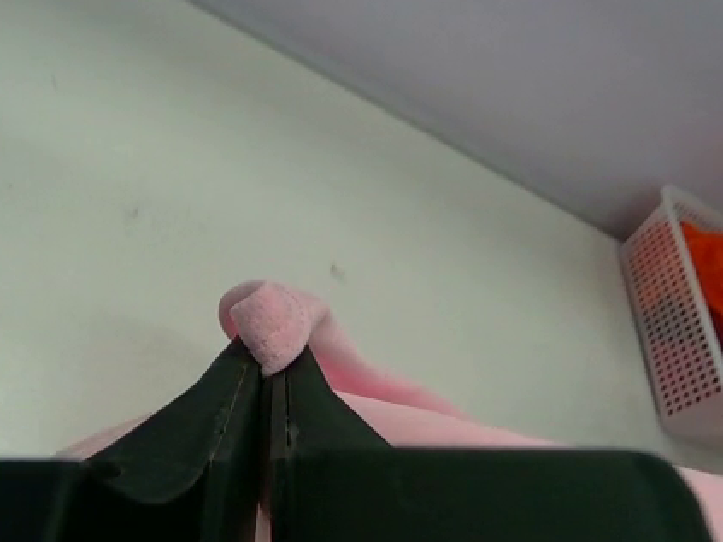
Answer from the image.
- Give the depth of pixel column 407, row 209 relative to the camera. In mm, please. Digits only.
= 730
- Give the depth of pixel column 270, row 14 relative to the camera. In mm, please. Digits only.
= 726
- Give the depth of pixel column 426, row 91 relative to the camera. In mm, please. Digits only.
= 812
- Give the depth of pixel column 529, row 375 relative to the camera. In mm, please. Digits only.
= 715
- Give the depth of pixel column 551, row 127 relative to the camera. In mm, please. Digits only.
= 857
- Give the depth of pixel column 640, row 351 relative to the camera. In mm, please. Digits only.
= 867
